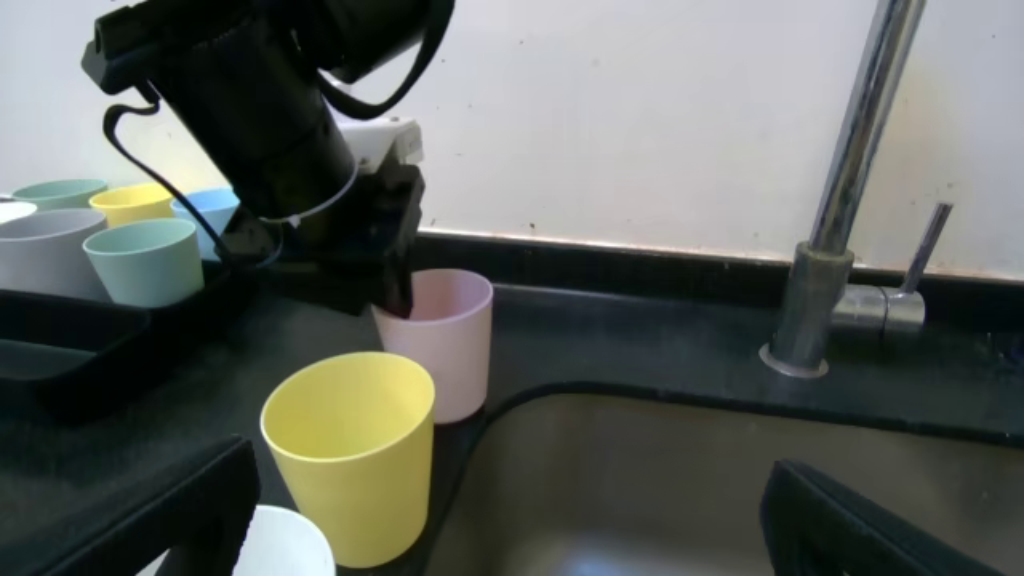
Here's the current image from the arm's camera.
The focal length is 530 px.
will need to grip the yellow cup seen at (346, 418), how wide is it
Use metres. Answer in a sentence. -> A gripper closing on the yellow cup seen at (346, 418) needs an opening of about 0.068 metres.
